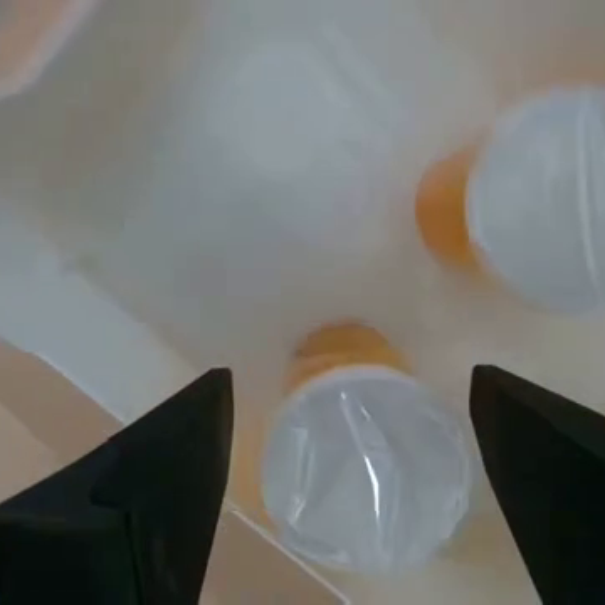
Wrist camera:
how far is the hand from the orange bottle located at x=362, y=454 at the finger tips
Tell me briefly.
1.2 cm in a straight line.
